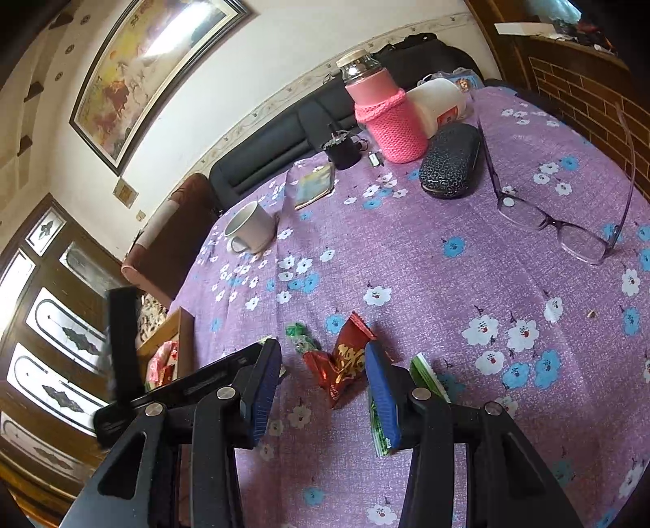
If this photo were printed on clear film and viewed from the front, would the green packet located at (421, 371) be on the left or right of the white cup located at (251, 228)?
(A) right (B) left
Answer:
A
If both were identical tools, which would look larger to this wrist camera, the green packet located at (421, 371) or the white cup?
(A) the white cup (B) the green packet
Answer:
B
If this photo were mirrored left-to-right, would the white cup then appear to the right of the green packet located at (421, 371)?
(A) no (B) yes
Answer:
B
